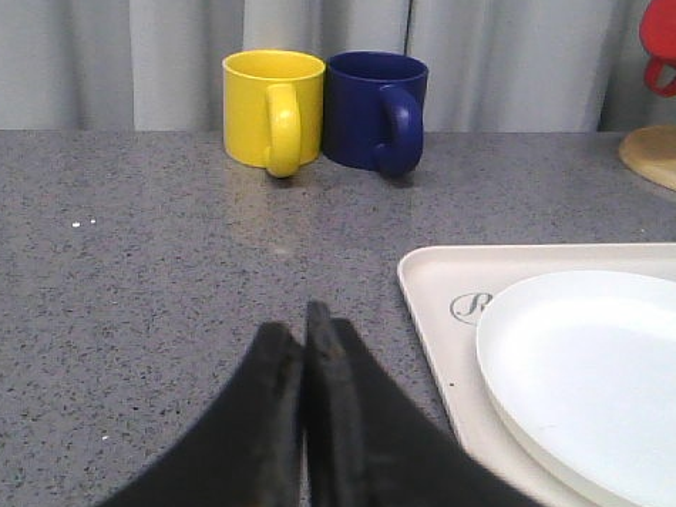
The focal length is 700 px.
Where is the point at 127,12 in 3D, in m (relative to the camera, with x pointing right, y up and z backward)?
(-0.190, 0.218, -0.612)

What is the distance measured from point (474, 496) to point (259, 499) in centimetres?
2.1

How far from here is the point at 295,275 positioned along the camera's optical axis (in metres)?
0.454

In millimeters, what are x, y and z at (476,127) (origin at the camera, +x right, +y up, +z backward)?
(140, 128, -710)

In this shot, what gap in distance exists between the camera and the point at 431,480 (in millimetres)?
72

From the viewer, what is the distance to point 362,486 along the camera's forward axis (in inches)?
2.95

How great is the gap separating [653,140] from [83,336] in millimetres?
539

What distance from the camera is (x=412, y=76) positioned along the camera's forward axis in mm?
609

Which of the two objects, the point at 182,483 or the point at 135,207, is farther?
the point at 135,207

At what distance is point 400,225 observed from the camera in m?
0.520

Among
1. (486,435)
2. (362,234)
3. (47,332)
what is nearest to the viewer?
(486,435)

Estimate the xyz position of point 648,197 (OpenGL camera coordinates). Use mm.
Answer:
(252, 47, -585)

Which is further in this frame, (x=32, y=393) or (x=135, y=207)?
(x=135, y=207)

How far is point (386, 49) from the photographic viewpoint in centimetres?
63.6

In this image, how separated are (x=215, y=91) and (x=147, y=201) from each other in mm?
182

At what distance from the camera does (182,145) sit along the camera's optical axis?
62.9 cm

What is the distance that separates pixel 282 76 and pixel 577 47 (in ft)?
0.914

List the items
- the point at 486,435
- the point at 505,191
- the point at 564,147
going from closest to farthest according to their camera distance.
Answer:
the point at 486,435, the point at 505,191, the point at 564,147

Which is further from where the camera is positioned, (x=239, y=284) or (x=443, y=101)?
(x=443, y=101)

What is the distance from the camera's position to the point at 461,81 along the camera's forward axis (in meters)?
0.679

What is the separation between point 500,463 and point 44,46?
0.522m

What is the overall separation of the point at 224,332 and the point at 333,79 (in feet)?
0.899

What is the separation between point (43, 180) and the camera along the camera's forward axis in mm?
551
